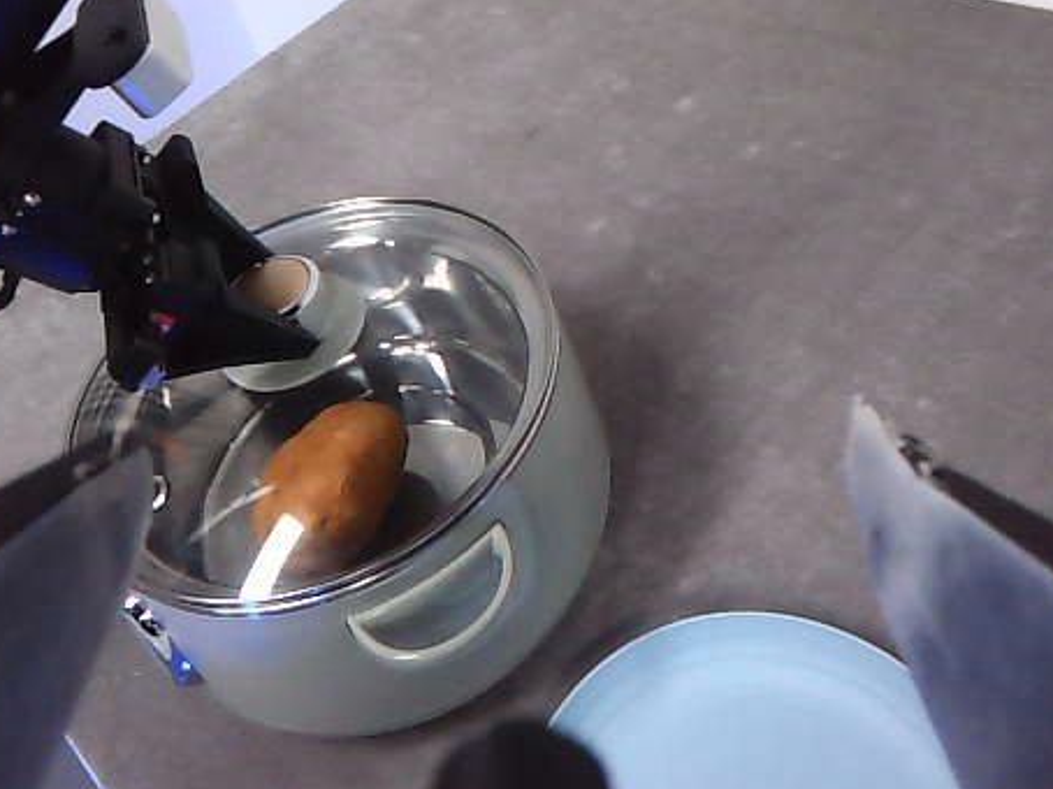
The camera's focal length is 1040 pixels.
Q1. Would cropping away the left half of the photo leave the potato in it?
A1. no

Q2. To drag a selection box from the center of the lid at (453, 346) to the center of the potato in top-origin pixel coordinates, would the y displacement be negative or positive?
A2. positive

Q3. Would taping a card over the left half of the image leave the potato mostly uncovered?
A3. no

